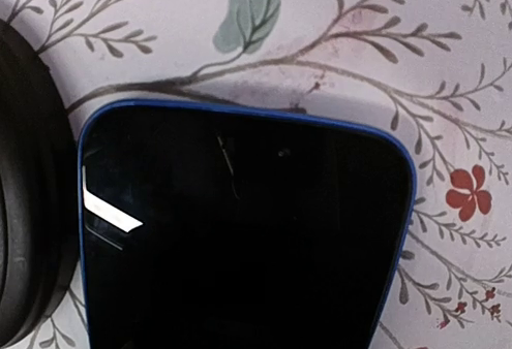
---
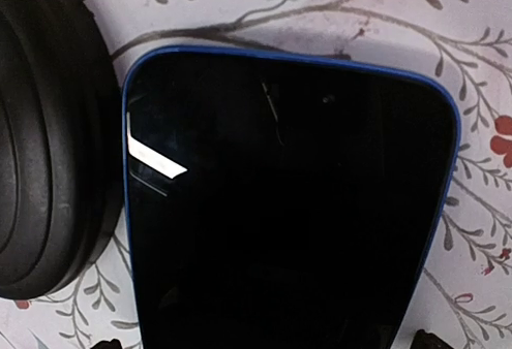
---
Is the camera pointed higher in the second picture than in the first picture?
no
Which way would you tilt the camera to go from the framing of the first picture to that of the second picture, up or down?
down
